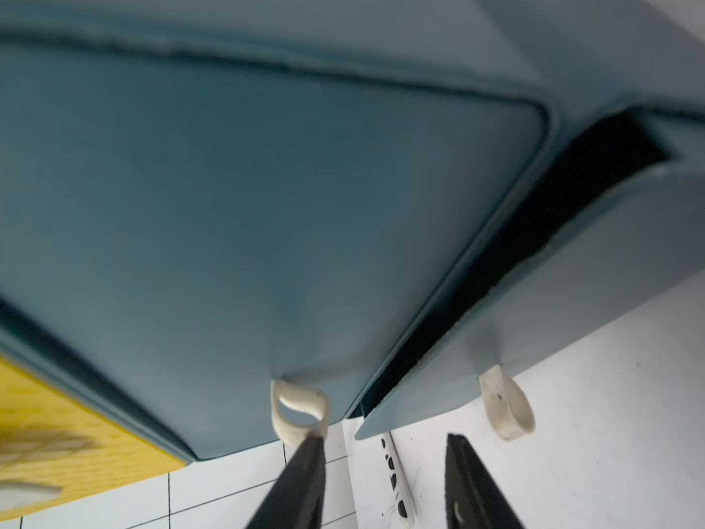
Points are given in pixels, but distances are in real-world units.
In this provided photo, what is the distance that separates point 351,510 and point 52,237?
0.643 meters

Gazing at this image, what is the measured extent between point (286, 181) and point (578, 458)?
0.159 metres

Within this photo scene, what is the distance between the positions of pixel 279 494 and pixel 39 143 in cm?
7.0

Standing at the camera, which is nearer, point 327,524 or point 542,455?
point 542,455

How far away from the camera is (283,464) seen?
566 millimetres

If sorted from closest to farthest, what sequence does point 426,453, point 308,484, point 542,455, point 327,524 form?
point 308,484 → point 542,455 → point 426,453 → point 327,524

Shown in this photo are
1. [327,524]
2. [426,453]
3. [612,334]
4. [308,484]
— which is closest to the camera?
[308,484]

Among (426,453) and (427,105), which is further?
(426,453)

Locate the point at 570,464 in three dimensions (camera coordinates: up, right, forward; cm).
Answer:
(-8.0, 9.4, 13.2)

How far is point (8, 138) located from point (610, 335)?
0.506ft

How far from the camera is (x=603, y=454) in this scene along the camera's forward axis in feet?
0.385

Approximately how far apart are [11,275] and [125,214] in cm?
2.0

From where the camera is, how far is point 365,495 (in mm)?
460

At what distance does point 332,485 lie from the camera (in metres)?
0.565

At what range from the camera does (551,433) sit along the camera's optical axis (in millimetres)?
141

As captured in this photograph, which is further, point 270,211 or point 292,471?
point 292,471

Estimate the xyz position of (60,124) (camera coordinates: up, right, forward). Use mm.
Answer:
(13, -30, 37)

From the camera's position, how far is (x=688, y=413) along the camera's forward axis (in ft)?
0.296

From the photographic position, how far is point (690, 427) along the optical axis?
90 millimetres

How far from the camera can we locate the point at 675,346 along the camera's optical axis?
0.303ft

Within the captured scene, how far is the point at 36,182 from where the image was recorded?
40mm

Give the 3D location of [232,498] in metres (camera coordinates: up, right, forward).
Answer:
(-0.342, -0.184, 0.534)
